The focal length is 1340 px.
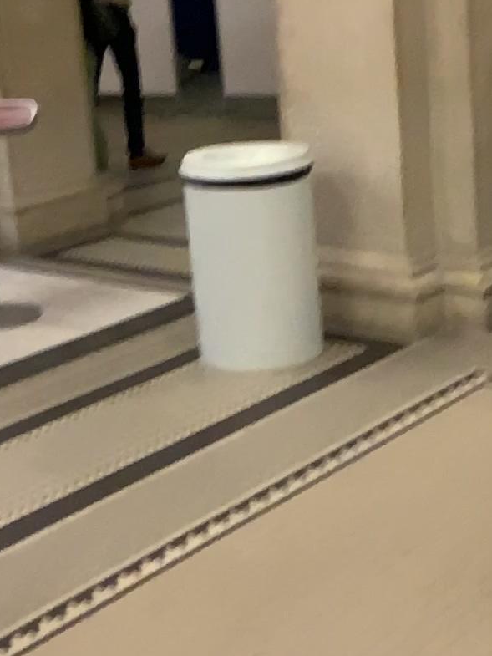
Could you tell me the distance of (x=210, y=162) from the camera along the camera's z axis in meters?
4.55

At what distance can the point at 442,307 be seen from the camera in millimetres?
4889

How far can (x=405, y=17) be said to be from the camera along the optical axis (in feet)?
15.1

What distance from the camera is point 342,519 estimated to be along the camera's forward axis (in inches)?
136

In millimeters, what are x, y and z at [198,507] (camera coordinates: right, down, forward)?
(-127, 476, 3603)

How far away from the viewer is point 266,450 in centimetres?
394

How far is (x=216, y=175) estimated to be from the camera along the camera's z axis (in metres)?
4.49

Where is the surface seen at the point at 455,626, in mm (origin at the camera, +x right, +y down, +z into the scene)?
(448, 637, 2908)

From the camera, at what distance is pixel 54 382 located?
4707 mm

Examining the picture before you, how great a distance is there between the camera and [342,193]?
16.2ft

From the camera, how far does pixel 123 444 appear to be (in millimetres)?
4086
